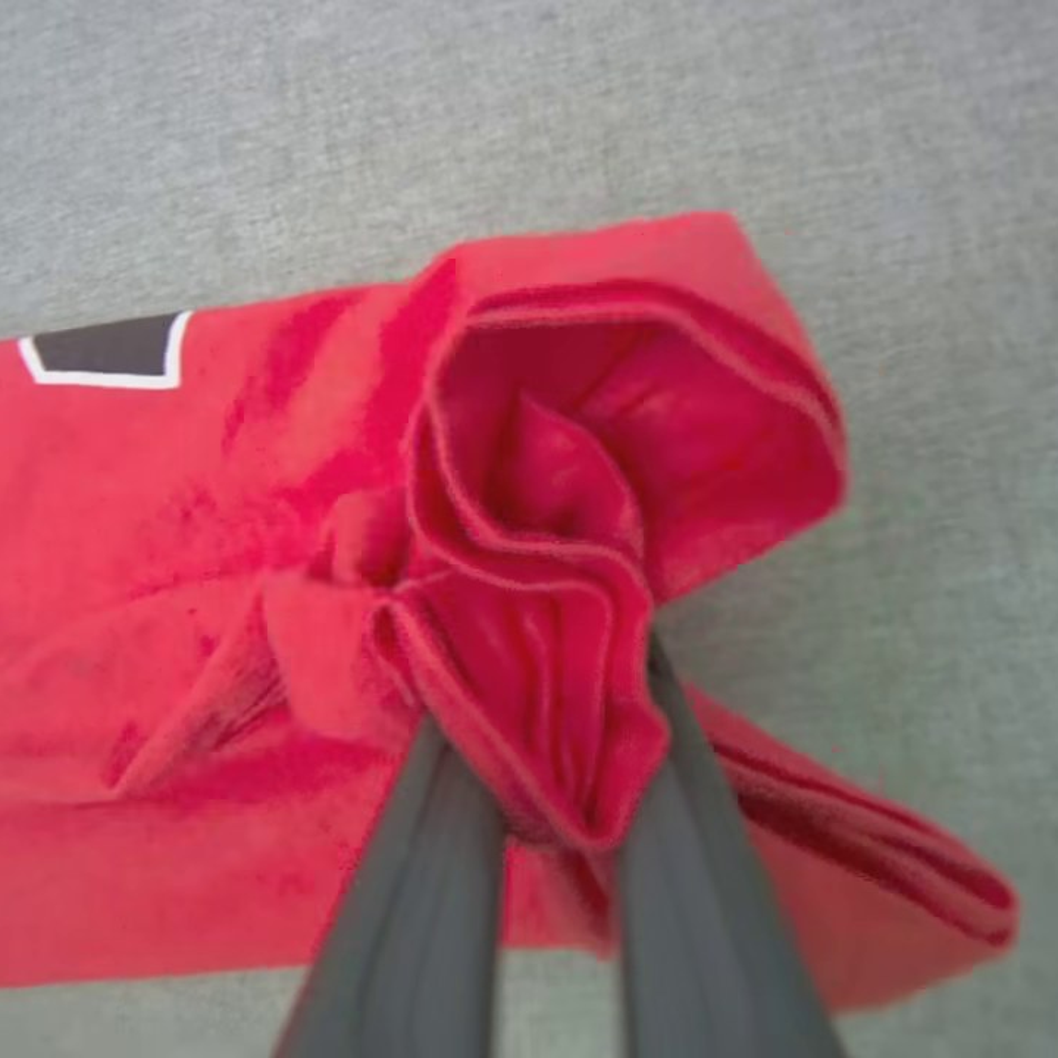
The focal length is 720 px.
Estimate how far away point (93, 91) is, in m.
0.165
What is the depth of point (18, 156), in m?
0.168
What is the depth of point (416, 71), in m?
0.147
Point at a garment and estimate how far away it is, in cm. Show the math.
Pixel: (52, 587)
Endpoints: (193, 312), (270, 965)
Apparent span = sqrt((270 - 193)^2 + (965 - 312)^2) = 658 px
True span ≈ 13.6 cm
Distance from the camera = focal length * true span / apparent span = 720 * 13.6 / 658 = 14.9 cm
